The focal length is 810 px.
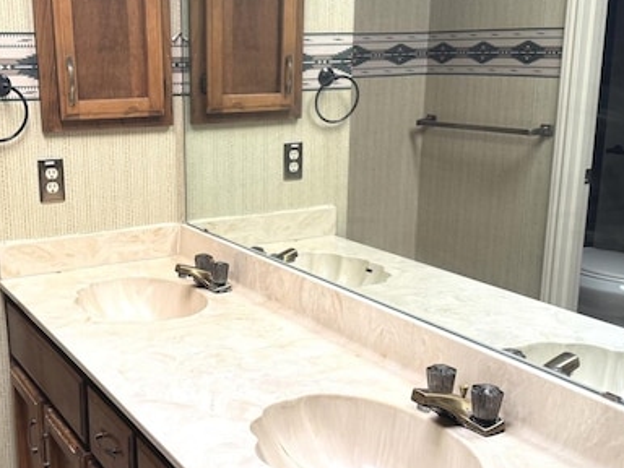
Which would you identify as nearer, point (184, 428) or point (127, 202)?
point (184, 428)

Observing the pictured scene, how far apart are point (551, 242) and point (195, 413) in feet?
2.23

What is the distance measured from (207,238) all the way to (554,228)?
1.20 metres

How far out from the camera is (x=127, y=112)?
2.32 m

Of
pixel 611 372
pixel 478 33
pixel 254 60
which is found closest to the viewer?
pixel 611 372

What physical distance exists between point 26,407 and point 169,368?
2.65ft

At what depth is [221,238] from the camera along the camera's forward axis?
2.35 meters

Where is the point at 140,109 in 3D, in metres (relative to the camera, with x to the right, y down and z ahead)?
(-0.50, -0.37, 2.34)

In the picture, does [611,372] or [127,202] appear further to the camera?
[127,202]

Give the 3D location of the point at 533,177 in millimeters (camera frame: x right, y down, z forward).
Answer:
(383, -97, 1450)

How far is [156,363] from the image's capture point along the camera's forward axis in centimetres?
163

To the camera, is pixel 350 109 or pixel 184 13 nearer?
pixel 350 109

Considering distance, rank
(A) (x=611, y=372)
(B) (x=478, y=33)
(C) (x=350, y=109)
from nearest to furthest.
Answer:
1. (A) (x=611, y=372)
2. (B) (x=478, y=33)
3. (C) (x=350, y=109)

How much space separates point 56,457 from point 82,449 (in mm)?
264

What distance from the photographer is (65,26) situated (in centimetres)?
218

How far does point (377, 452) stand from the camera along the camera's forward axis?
146 cm

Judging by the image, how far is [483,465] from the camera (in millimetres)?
1251

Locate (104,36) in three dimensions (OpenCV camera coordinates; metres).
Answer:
(-0.59, -0.56, 2.24)

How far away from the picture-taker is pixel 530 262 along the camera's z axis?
1.46 m

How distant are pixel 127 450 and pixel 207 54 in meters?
1.28

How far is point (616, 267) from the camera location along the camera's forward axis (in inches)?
50.8

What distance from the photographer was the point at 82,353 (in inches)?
66.1

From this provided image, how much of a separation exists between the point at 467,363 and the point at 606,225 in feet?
1.13
